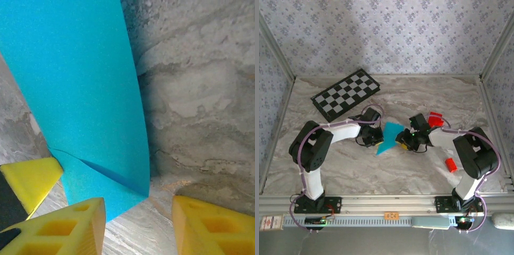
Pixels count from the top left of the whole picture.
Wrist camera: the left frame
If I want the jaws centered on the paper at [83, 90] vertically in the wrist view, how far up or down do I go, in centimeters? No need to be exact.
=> 5 centimeters up
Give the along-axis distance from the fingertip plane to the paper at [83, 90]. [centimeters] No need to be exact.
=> 3 centimeters
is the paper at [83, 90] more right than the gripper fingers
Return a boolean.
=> false
